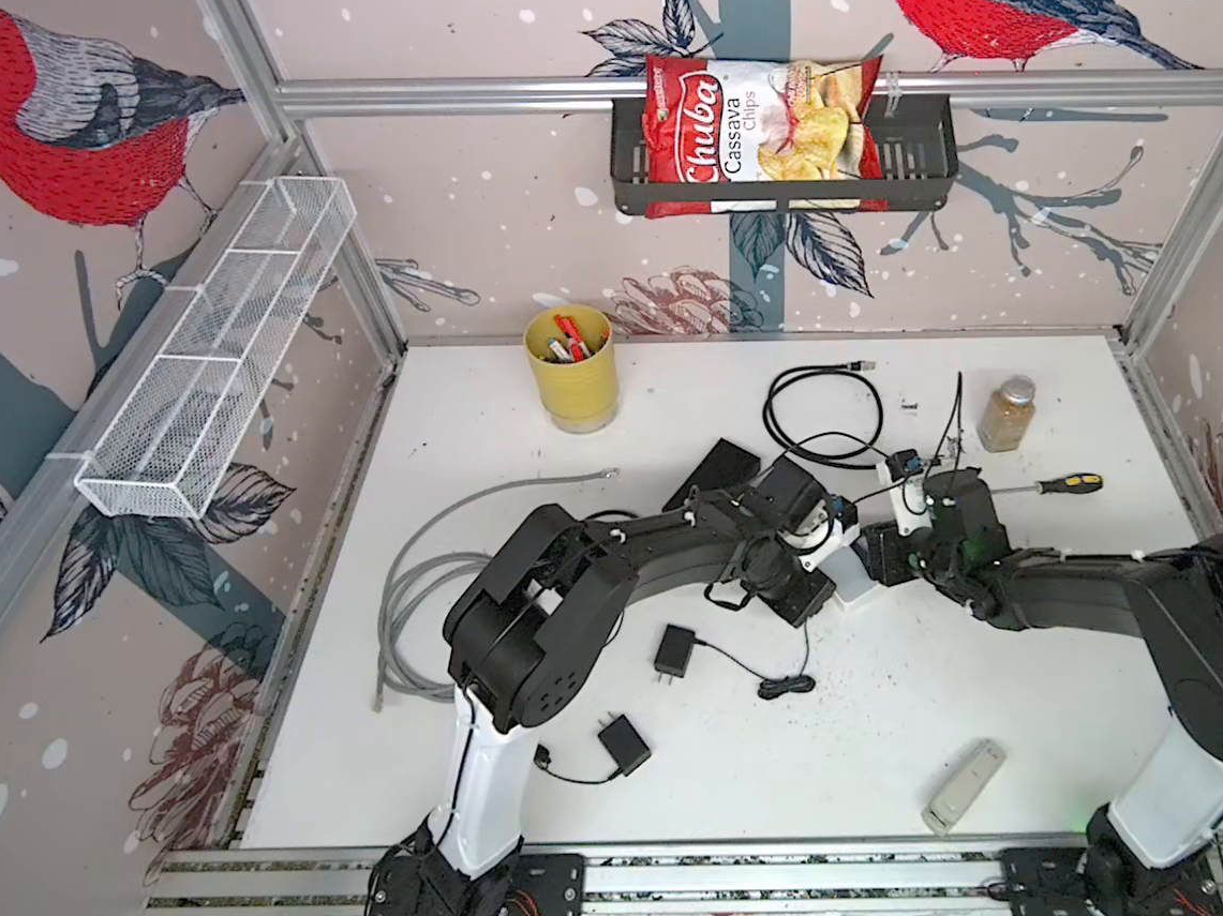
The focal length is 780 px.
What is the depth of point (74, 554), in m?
0.682
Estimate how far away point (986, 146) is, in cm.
103.4
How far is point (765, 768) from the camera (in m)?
0.828
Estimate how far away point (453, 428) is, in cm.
112.7
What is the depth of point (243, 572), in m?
0.909
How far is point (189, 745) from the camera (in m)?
0.813
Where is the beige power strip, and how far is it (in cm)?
(965, 786), 78.0 cm
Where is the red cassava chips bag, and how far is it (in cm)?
(706, 121), 89.1 cm
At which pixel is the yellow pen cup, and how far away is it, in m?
(575, 350), 1.064 m
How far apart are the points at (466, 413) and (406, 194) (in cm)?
31.8
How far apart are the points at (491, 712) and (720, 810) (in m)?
0.373
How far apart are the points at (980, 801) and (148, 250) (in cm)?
100.8
